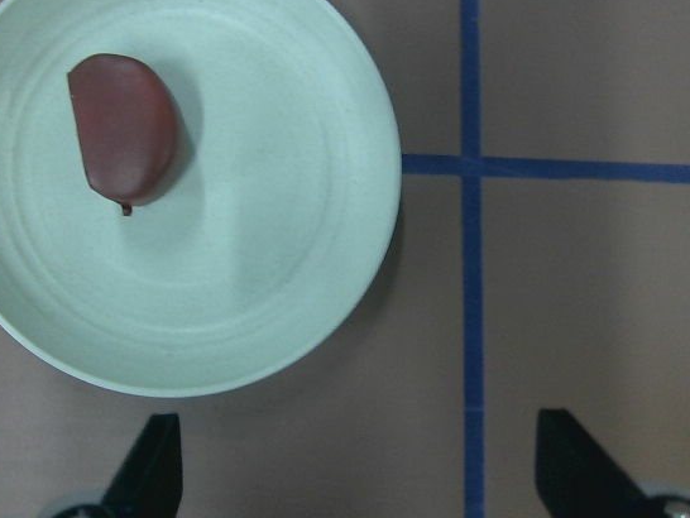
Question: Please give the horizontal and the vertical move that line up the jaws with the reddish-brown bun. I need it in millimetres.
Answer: 86 left / 79 up

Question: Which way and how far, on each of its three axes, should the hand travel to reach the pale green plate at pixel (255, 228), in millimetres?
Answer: 38 left / 40 up / 120 forward

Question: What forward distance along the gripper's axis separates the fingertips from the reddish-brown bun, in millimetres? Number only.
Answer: 85

